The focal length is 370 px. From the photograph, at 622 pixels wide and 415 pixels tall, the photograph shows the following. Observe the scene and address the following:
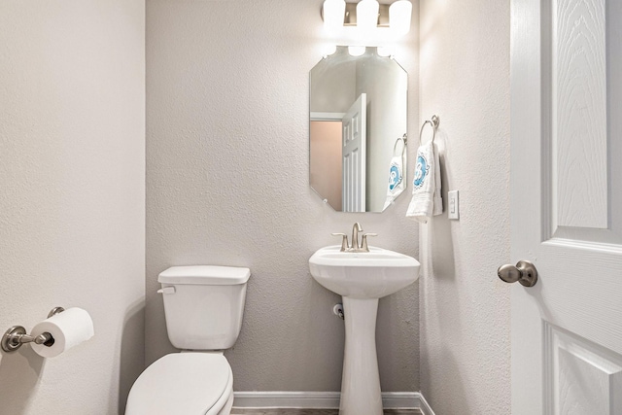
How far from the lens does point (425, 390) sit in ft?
6.08

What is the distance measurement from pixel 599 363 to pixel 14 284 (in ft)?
4.49

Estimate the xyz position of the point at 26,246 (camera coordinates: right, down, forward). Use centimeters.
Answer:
(-81, 11, 106)

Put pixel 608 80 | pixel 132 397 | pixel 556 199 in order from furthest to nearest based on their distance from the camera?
pixel 132 397 > pixel 556 199 > pixel 608 80

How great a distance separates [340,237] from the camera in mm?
1952

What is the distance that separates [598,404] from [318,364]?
56.8 inches

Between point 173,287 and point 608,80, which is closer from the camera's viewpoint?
point 608,80

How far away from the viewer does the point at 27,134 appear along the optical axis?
1.06 m

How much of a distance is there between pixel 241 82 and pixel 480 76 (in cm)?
116

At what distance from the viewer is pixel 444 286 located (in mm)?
1616

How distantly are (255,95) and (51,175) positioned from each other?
3.42ft

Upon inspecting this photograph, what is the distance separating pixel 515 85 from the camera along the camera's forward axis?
0.89 meters

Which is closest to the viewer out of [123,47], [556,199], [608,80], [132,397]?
[608,80]

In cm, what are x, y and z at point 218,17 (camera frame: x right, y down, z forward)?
(-48, -98, 193)

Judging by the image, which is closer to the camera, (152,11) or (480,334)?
(480,334)

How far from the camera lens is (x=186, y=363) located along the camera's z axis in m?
1.45

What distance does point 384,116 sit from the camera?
6.42 ft

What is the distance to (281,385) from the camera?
1.93m

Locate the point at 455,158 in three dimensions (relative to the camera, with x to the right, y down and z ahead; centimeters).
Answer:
(58, -20, 150)

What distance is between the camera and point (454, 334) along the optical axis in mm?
1502

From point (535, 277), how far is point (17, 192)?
4.36 feet

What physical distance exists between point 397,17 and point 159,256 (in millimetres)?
1717

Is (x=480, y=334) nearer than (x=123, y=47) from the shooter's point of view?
Yes
